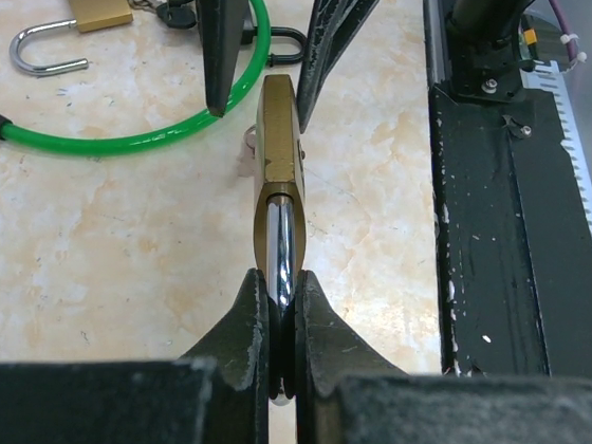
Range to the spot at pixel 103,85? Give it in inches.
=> About 15 in.
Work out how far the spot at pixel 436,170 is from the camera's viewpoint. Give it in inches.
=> About 15 in.
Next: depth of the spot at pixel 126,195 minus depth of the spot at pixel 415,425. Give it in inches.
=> About 12 in.
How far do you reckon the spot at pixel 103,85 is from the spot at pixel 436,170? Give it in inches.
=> About 11 in.
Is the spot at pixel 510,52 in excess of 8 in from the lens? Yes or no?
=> Yes.
